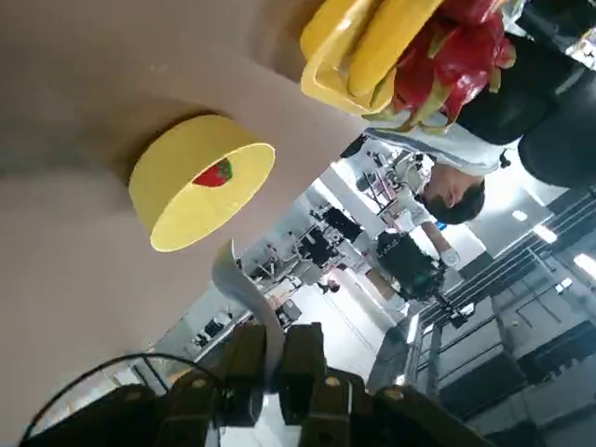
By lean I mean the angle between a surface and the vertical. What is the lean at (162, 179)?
16 deg
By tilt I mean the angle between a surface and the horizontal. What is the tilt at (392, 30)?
75 deg
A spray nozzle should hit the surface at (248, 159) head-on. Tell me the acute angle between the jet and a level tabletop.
38 deg
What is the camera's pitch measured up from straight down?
81 deg
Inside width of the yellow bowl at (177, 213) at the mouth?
0.110 metres
